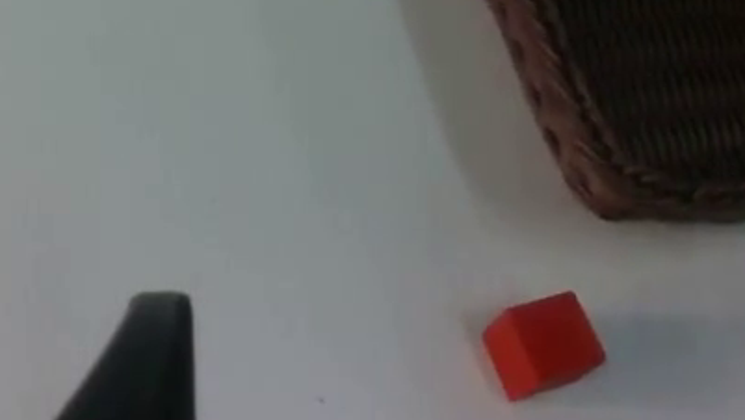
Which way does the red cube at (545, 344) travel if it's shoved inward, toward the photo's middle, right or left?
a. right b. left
b. left
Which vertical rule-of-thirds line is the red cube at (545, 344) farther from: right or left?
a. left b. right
a. left
